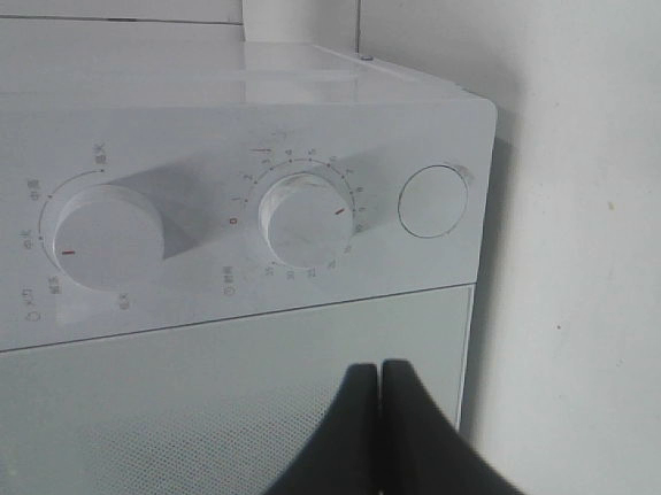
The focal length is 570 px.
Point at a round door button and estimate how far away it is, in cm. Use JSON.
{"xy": [432, 201], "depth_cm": 26.6}
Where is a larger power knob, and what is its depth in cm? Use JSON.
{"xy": [305, 218], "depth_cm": 23.0}
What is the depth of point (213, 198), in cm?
23.1
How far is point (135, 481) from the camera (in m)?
0.271
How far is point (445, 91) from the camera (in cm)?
27.4
